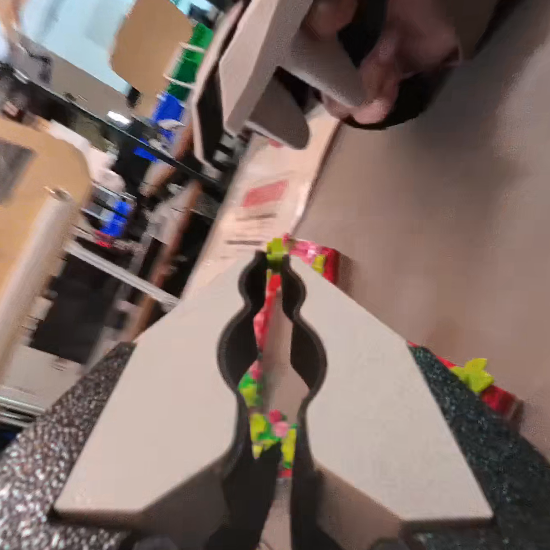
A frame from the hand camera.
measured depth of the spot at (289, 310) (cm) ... 12.6
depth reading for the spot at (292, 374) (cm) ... 26.2
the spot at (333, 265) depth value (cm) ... 25.8
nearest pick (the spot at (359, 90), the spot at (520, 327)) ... spot at (520, 327)
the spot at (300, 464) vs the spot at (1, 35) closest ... spot at (300, 464)
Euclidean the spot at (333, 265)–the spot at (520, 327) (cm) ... 12.1
